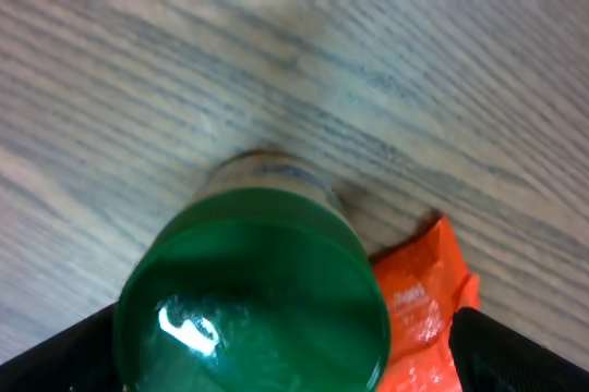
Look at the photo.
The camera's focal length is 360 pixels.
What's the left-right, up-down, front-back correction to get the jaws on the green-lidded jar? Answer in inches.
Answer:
Your fingertips get to the green-lidded jar if you move the hand 0.4 inches left, 0.6 inches up and 0.5 inches back.
